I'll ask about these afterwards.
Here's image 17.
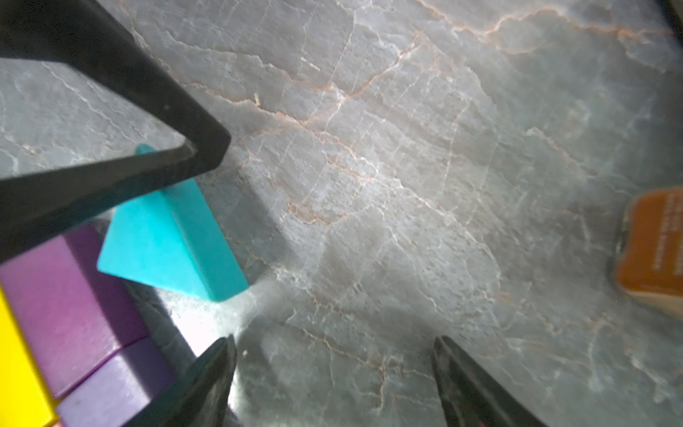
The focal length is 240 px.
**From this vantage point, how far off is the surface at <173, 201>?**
about 8.9 centimeters

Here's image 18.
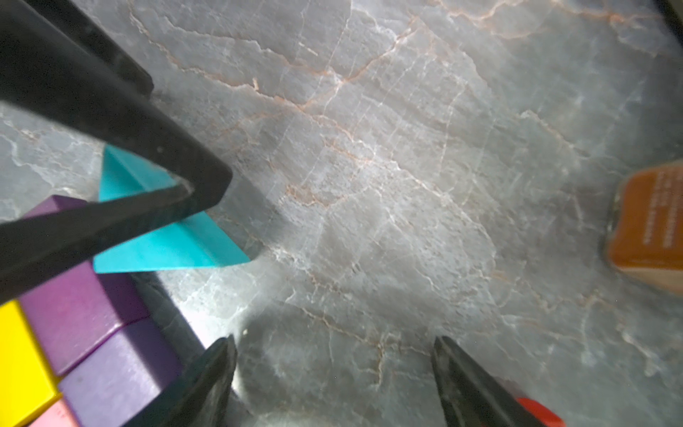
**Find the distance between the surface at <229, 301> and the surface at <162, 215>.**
about 4.8 centimeters

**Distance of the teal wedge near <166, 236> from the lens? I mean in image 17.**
about 8.6 centimeters

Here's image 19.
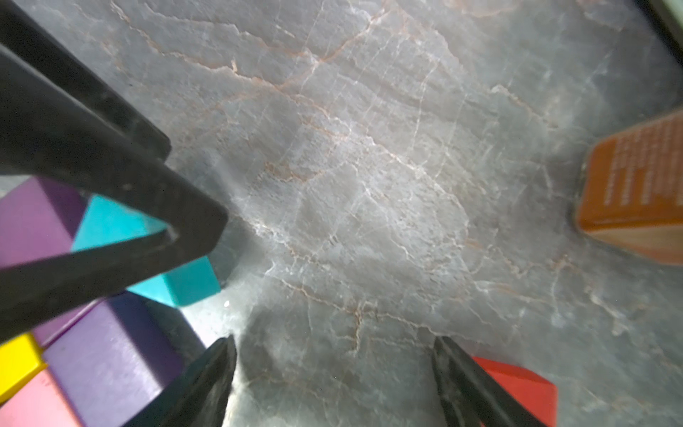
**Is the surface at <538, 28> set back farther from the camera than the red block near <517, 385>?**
yes

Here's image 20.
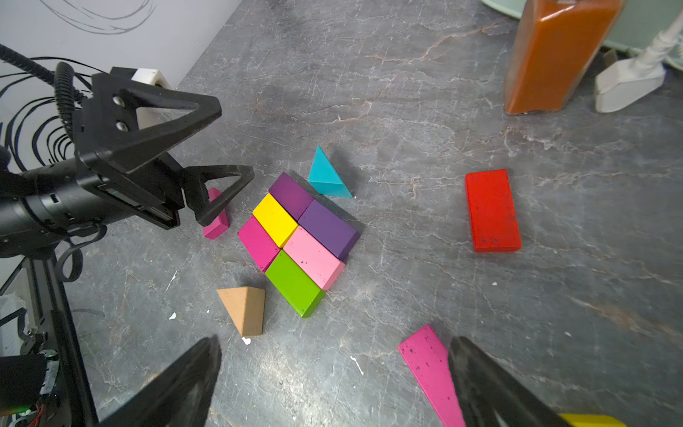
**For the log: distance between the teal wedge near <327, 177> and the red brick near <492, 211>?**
about 14.2 centimeters

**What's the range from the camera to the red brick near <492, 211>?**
about 18.6 centimeters

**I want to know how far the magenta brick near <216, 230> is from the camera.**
about 29.8 centimeters

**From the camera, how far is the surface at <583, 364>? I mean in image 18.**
about 9.8 centimeters

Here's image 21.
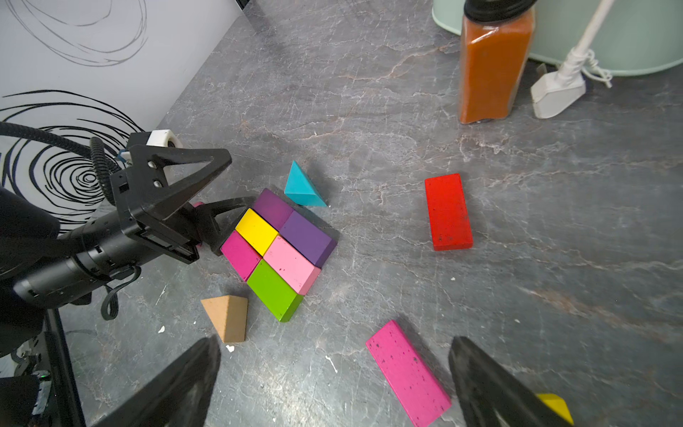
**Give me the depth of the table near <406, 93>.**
about 28.5 centimeters

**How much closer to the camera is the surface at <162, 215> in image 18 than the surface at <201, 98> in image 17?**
4.5 centimeters

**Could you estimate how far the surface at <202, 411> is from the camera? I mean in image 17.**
about 7.6 centimeters

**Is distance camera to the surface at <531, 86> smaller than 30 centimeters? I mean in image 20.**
yes

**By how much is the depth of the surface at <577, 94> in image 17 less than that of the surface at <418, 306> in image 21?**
8.6 centimeters

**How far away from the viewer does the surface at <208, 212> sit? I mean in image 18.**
about 10.9 centimeters

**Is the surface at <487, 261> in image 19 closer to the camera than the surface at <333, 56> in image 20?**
yes

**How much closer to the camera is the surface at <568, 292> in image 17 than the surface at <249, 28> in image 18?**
2.0 centimeters

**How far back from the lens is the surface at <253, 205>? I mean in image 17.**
about 10.9 centimeters

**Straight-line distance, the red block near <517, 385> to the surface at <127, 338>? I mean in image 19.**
about 14.4 centimeters

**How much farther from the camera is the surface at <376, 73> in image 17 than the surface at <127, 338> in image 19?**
2.7 centimeters

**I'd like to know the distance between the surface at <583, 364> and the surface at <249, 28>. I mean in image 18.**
about 20.7 centimeters

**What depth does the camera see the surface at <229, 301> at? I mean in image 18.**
about 10.4 centimeters

